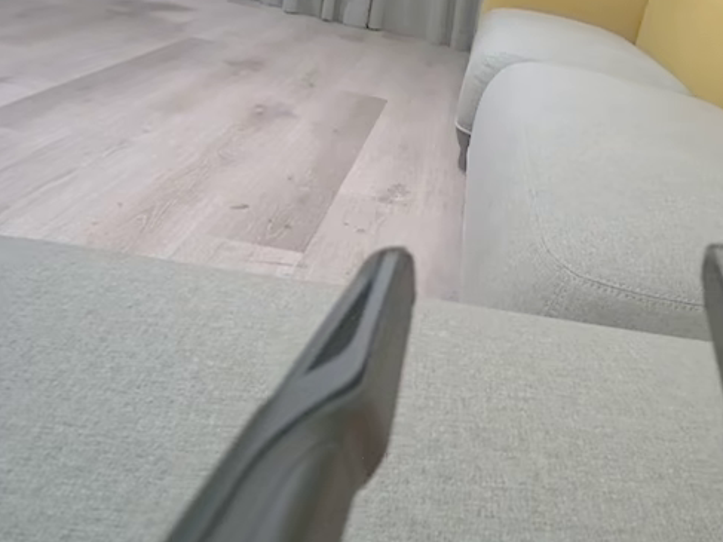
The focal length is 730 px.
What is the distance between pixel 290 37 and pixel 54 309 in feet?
9.041

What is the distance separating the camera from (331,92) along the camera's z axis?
2.314 m

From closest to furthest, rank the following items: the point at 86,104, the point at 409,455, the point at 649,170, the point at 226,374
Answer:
the point at 409,455 < the point at 226,374 < the point at 649,170 < the point at 86,104

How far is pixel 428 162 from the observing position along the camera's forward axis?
72.82 inches

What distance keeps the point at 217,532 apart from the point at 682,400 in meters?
0.342

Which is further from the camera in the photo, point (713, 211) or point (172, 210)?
point (172, 210)

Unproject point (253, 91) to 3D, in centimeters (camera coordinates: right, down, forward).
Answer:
(-29.6, -50.7, 214.9)

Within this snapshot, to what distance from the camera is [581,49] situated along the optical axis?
1.832 m

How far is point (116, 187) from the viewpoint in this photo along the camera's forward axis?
1.429 m

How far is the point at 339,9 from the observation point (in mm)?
3546

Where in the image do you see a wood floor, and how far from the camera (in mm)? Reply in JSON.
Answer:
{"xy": [49, 106], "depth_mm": 1763}

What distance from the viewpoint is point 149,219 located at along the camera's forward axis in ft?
4.389

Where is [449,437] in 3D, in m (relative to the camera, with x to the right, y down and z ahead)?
(0.037, 0.070, 0.312)

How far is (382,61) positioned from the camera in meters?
2.889

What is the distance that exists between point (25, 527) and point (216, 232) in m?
1.091

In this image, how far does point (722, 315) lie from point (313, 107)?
208.9cm

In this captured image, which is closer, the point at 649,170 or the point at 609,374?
the point at 609,374

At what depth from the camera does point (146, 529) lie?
262 mm
